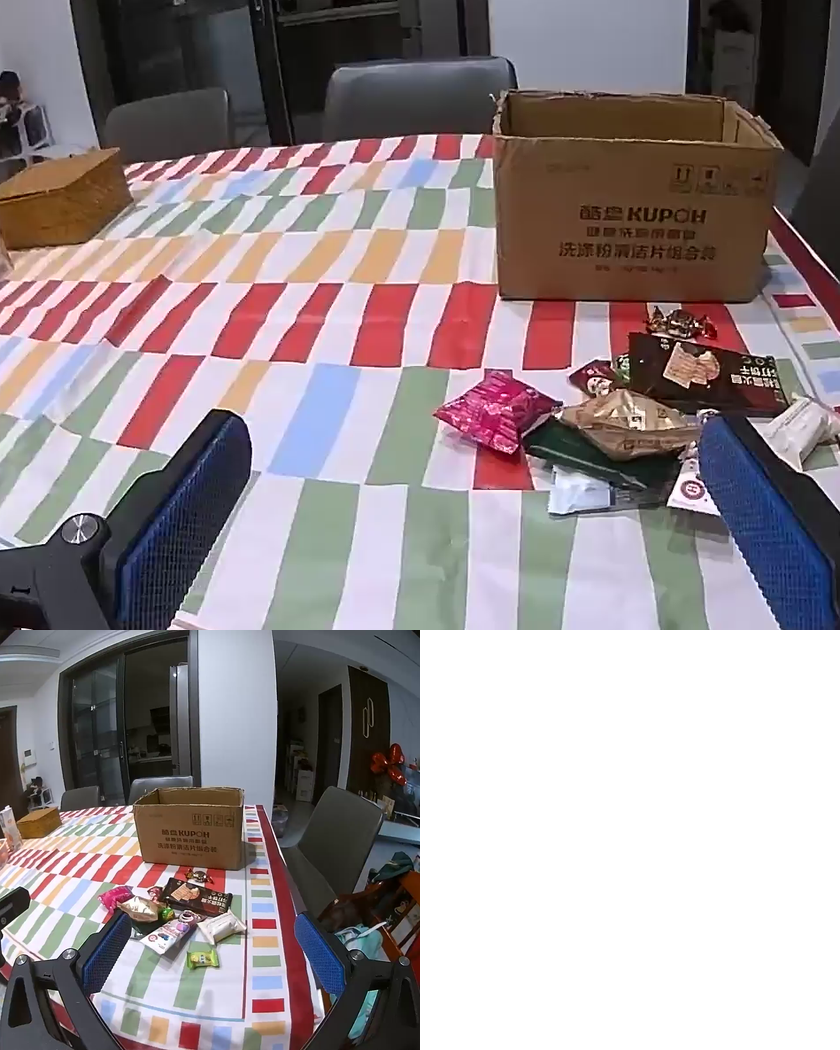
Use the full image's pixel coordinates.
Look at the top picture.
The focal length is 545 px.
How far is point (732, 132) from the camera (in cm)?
48.5
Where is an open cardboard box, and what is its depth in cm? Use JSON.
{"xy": [636, 198], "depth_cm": 40.8}
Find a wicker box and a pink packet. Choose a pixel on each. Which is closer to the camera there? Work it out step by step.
Wicker box: at (62, 198), depth ≈ 61.2 cm
Pink packet: at (494, 412), depth ≈ 33.1 cm
Compare the depths: 33.1 < 61.2
Answer: pink packet
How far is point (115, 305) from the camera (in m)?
0.502
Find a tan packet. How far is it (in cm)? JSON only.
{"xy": [628, 420], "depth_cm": 27.7}
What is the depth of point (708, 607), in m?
0.222
